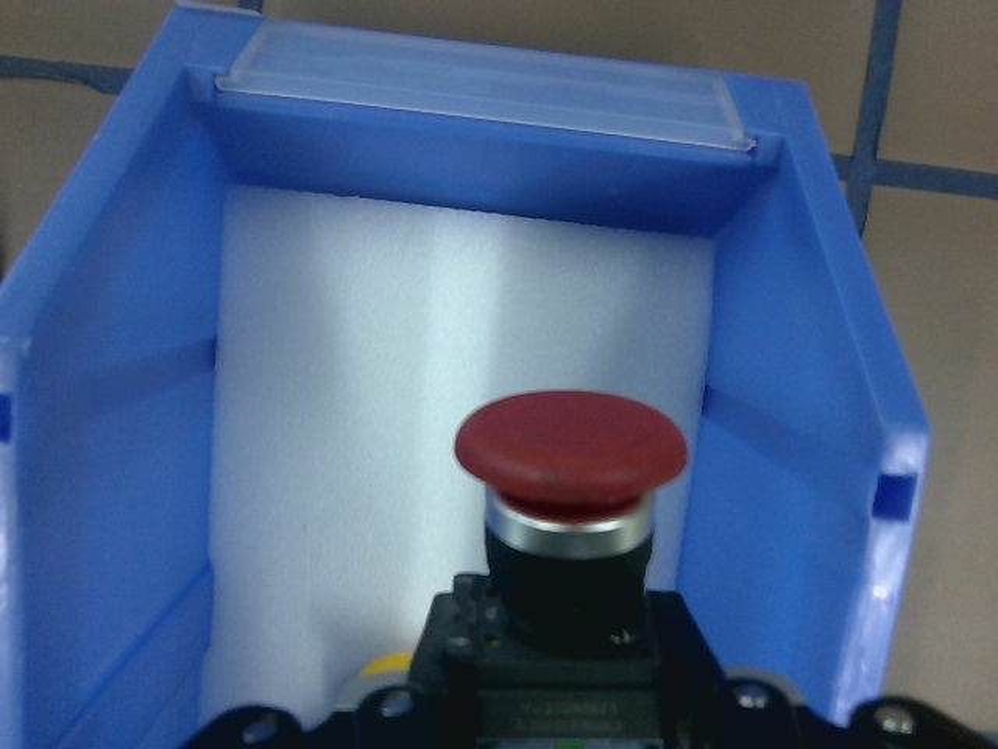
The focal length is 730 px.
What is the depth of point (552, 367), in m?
0.26
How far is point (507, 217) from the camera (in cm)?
25.4
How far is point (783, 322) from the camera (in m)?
0.21
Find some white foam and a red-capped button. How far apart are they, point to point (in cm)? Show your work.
White foam: pixel (376, 319), depth ≈ 25.6 cm
Red-capped button: pixel (577, 456), depth ≈ 12.8 cm
Offset across the image ≈ 6.7 cm
Depth offset = 25.6 - 12.8 = 12.8 cm
Straight-line distance = √(offset across the image² + depth offset²) = √(6.7² + 12.8²) = 14.4 cm
